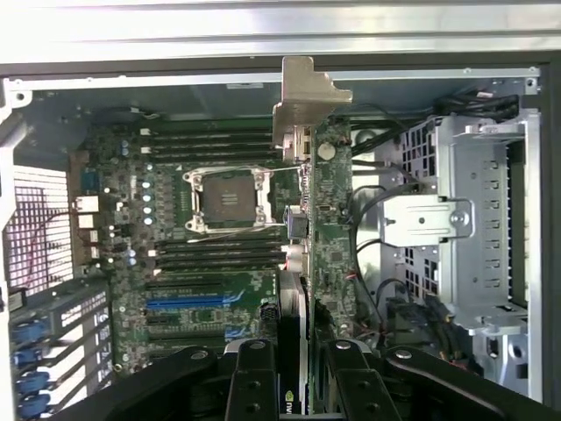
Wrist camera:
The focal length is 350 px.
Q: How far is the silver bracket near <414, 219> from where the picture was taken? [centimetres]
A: In camera coordinates, the silver bracket near <414, 219> has a depth of 32.4 centimeters.
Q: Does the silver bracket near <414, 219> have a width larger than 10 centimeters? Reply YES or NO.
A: NO
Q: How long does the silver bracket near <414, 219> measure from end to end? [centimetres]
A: Judging from the image, the silver bracket near <414, 219> is about 8.9 centimeters long.
